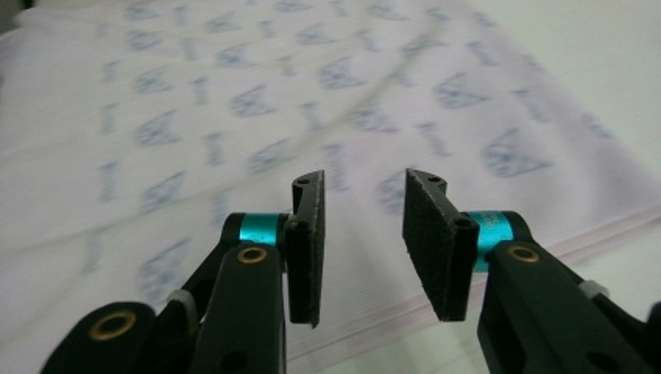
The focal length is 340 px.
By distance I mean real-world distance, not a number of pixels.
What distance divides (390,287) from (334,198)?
51mm

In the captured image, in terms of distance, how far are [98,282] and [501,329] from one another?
173 mm

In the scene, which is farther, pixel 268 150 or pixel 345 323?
pixel 268 150

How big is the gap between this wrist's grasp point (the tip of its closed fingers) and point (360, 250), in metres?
0.050

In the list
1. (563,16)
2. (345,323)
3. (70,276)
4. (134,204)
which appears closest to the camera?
(345,323)

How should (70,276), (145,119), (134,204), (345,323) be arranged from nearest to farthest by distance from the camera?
(345,323) < (70,276) < (134,204) < (145,119)

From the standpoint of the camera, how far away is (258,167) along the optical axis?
0.190 metres

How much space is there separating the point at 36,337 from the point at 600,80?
0.331 metres

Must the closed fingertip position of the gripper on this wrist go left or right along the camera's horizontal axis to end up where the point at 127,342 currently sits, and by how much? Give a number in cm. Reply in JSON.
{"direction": "left", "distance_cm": 3.9}

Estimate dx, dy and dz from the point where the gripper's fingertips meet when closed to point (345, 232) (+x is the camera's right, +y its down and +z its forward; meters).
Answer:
(-0.002, 0.016, 0.049)

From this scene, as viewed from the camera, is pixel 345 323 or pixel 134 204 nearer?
pixel 345 323

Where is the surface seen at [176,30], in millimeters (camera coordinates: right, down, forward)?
(-127, -129, 279)

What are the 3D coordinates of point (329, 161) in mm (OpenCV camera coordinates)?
(0, -14, 185)

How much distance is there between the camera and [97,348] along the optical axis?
0.049m

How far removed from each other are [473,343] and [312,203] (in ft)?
0.319

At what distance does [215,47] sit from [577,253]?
0.869 ft

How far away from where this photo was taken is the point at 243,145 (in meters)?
0.201

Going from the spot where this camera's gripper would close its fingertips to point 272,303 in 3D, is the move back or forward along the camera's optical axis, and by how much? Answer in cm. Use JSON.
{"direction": "back", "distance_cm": 5.6}

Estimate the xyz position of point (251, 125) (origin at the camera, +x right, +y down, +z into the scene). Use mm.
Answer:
(-48, -38, 209)

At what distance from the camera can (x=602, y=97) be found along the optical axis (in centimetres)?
20.0

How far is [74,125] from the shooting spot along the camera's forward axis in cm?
22.4

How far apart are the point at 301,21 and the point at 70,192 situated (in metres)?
0.202

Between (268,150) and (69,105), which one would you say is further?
(69,105)

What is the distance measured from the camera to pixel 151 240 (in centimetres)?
17.0

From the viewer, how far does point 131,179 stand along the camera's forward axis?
19.4 cm

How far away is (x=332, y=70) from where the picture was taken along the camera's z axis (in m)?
0.232

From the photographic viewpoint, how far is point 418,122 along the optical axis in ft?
0.650
